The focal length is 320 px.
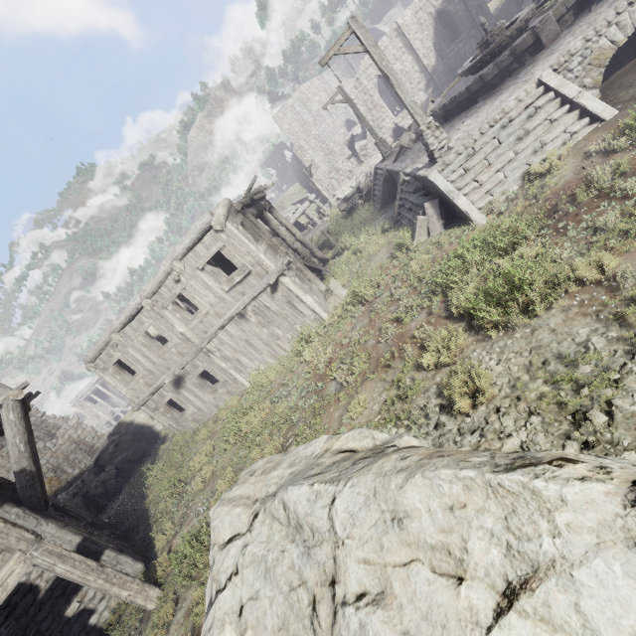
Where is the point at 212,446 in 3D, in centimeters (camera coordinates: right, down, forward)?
(-389, 474, 1170)

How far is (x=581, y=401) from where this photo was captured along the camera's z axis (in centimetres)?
398

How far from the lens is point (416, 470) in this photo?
2367 mm

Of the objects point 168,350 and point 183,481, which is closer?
point 183,481

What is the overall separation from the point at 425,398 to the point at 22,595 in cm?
1078

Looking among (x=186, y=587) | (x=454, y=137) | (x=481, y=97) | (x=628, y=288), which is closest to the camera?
(x=628, y=288)

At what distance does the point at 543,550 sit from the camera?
5.54 ft

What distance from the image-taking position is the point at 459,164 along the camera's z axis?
9766mm

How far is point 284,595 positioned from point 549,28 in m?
16.5

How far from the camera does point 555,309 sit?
17.1 feet

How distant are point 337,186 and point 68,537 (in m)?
34.3

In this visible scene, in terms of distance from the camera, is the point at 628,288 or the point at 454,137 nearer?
the point at 628,288

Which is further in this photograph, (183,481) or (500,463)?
(183,481)

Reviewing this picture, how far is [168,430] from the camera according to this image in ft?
60.6

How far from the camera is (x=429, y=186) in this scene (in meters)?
10.6

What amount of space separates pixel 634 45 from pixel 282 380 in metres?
15.3

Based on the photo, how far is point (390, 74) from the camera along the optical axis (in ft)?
31.5

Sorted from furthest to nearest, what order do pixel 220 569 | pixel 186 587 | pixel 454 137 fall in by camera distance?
pixel 454 137
pixel 186 587
pixel 220 569

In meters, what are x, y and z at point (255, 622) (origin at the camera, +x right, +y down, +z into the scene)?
(-0.61, 3.01, 3.15)

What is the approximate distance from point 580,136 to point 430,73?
28482mm

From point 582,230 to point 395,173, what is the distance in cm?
1069

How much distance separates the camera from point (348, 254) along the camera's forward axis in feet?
49.3

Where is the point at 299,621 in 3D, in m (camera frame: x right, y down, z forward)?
(-0.16, 2.64, 2.77)
